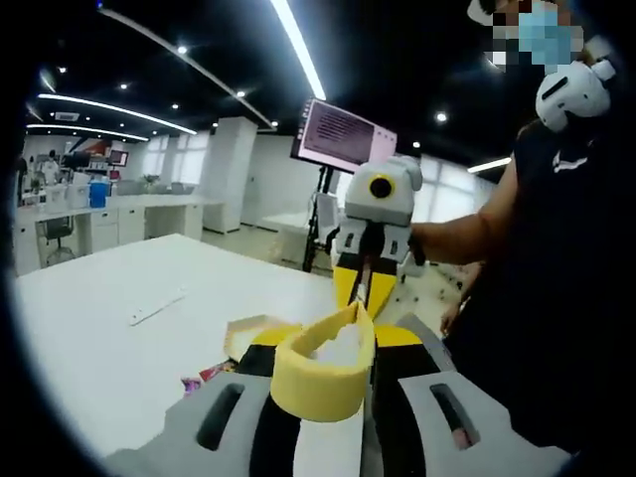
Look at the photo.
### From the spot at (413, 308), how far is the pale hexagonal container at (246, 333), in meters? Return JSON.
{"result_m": 2.38}

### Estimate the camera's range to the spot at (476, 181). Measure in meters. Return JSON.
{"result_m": 4.43}

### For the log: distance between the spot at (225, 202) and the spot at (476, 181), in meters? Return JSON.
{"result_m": 6.01}

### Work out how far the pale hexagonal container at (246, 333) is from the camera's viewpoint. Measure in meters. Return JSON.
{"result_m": 0.47}

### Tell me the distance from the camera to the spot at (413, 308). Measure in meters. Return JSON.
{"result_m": 2.40}

